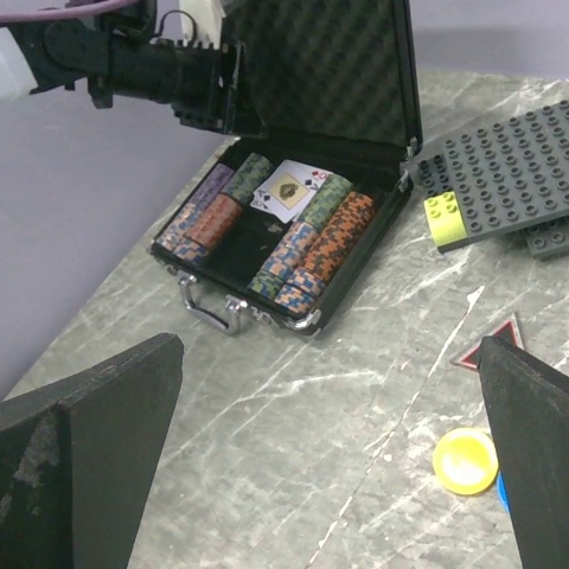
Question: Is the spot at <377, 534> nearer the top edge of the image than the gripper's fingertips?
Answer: No.

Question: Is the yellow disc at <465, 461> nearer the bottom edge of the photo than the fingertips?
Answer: Yes.

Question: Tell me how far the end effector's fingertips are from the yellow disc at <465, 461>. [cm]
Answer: Roughly 28.7 centimeters.

